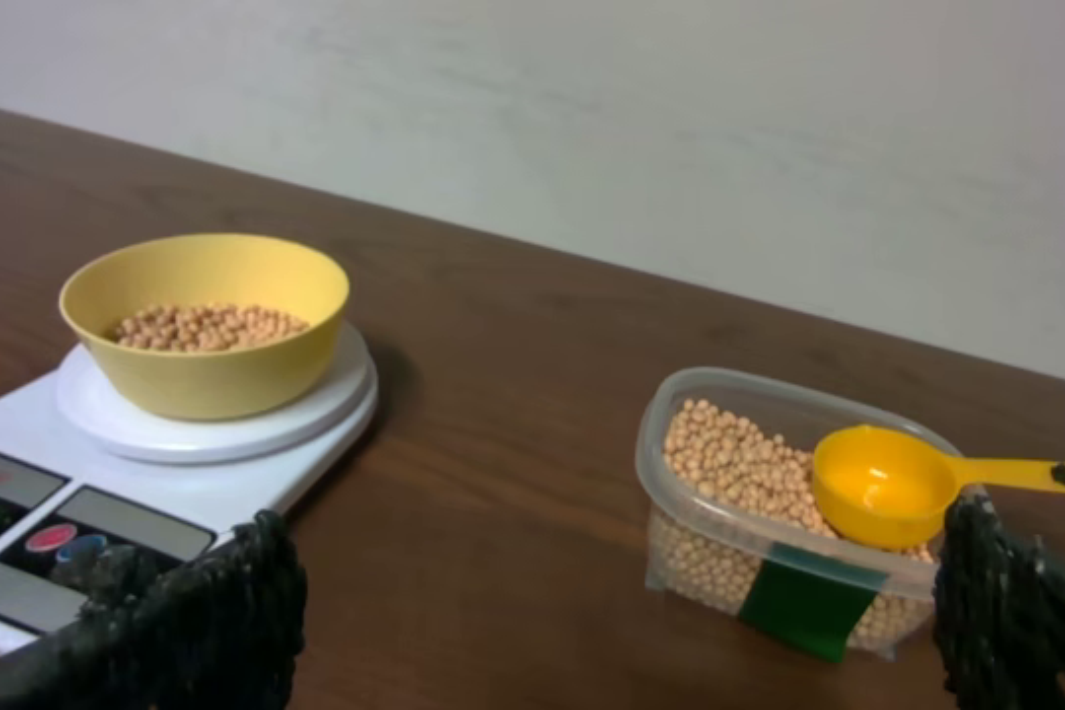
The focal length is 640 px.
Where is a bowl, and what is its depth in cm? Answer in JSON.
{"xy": [190, 269], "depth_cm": 33.6}
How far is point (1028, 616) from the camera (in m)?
0.071
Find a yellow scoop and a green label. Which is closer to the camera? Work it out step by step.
Yellow scoop: pixel (892, 482), depth: about 31.2 cm
Green label: pixel (803, 608), depth: about 27.0 cm
Compare the depths: 27.0 < 31.2
Closer to the camera: green label
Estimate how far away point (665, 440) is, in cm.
29.9
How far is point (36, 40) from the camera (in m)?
0.641
